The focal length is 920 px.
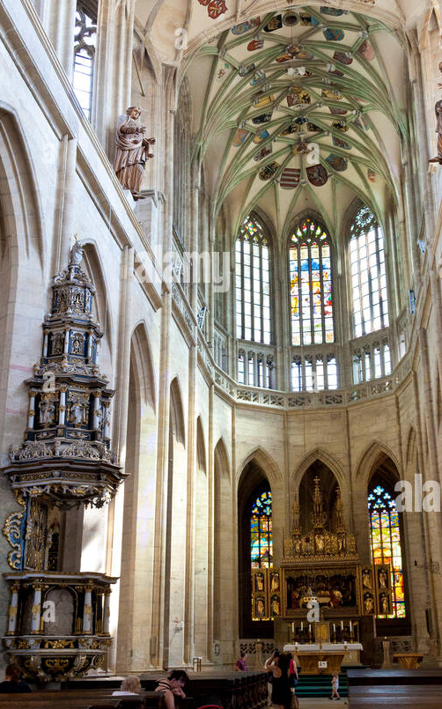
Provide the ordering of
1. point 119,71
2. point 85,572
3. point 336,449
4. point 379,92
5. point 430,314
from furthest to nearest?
point 336,449 > point 379,92 > point 430,314 > point 119,71 > point 85,572

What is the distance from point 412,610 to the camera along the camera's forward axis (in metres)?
28.6

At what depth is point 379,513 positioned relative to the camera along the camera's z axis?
105 ft

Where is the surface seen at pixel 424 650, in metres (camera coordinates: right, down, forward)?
(5.64, 8.19, 26.12)

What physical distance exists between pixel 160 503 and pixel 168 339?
3.87 metres

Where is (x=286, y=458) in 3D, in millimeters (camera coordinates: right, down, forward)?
(2289, 3627, 32499)

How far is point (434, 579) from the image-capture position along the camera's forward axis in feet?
83.1

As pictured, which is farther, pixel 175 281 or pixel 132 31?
pixel 175 281

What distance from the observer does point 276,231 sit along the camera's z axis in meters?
35.3

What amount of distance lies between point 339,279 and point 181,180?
10592mm

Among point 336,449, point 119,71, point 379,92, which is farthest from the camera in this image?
point 336,449

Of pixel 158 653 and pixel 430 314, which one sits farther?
pixel 430 314

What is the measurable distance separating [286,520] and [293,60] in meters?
15.3

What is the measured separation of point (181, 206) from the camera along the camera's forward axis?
25.5 metres

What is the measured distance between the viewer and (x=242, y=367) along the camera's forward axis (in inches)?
1299

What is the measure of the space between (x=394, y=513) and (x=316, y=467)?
10.8ft

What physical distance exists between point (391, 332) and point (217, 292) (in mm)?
6135

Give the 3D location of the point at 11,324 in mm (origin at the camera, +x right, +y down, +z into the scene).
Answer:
(-2795, -400, 12075)

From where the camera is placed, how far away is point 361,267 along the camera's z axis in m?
33.8

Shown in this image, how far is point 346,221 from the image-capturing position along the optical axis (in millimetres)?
34621

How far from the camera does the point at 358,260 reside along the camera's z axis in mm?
33929

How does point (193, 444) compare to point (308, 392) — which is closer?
point (193, 444)

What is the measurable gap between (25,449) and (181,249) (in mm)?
14580
